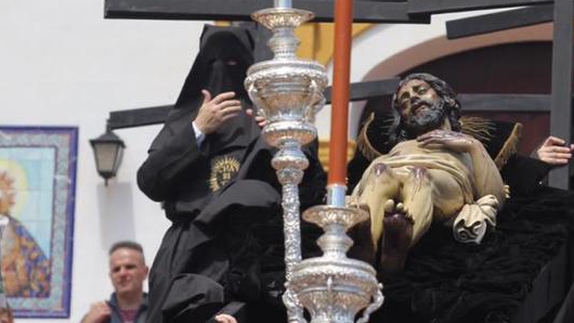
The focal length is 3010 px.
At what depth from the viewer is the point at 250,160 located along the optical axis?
12491mm

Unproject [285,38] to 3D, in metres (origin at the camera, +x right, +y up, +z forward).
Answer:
(0.00, 0.34, 8.36)

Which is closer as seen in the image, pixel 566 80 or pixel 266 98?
pixel 266 98

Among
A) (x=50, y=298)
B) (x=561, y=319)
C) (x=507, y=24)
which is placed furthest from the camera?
(x=50, y=298)

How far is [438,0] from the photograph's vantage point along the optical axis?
13016 millimetres

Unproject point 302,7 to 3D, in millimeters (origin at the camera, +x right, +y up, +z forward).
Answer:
(68, 668, 13021)

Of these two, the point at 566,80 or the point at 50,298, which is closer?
the point at 566,80

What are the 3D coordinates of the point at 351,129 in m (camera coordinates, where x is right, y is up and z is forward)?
(0.39, 0.19, 18.03)

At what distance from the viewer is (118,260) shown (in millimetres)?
14230

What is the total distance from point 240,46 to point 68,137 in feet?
19.0

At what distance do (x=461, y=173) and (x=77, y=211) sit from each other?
7.68m

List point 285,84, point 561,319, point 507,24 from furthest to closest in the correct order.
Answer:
1. point 507,24
2. point 561,319
3. point 285,84

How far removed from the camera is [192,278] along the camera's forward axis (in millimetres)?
11540

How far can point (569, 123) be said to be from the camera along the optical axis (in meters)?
12.7

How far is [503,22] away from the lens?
548 inches

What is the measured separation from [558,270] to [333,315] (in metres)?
3.73

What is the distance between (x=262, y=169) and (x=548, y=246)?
1696 mm

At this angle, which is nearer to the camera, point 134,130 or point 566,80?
point 566,80

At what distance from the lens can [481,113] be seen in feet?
52.4

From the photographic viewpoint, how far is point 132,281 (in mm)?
14157

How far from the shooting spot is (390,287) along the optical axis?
11.1 meters

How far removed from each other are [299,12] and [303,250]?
3242 mm

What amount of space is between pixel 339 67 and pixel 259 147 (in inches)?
178
